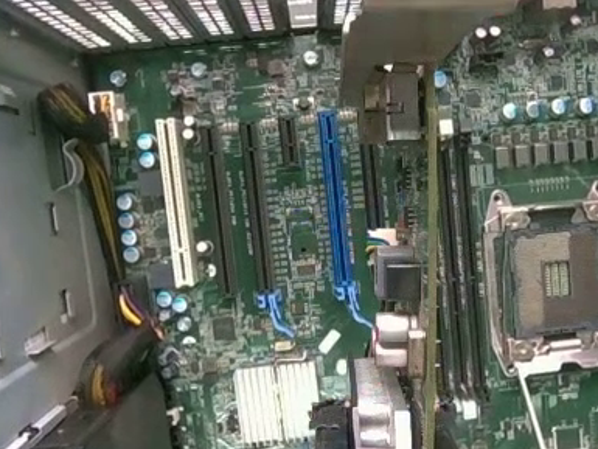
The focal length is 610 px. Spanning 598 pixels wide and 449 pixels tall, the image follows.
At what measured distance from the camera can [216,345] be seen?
33.0cm

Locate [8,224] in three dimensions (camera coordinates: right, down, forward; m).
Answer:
(-0.107, 0.000, 0.233)

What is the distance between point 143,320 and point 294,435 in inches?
4.15

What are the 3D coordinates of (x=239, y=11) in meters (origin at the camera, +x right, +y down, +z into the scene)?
(-0.026, -0.094, 0.274)

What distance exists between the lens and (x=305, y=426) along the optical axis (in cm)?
32.4

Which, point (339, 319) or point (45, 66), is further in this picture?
point (339, 319)

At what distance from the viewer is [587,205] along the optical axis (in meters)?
0.315

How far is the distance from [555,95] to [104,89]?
23.5 centimetres

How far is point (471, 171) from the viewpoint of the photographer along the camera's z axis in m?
0.319

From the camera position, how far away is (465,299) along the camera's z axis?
0.322 meters

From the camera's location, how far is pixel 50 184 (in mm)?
273

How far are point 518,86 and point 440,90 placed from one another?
41 millimetres

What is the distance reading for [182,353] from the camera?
1.084 feet

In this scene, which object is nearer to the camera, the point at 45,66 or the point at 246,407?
the point at 45,66

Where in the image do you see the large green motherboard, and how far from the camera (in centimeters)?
(285, 187), 32.4 centimeters

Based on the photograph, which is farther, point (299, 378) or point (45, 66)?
point (299, 378)

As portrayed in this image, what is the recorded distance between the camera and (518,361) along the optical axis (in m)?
0.318

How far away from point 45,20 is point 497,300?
252 mm
